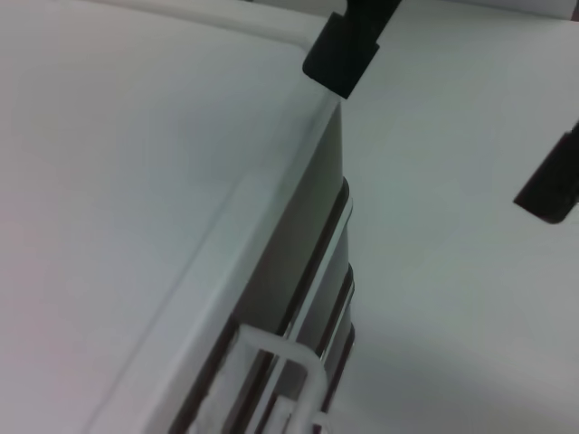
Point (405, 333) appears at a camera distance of 364 mm.
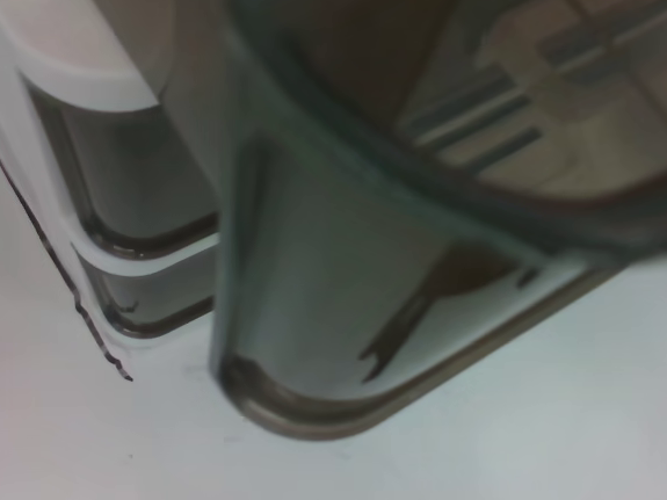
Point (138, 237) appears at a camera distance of 183 mm.
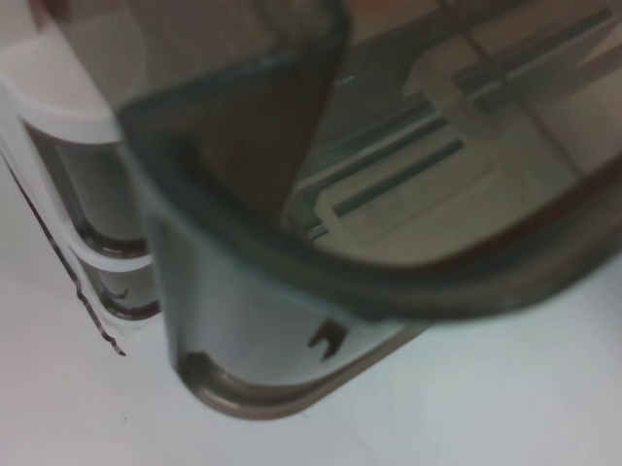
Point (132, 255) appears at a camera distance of 190 mm.
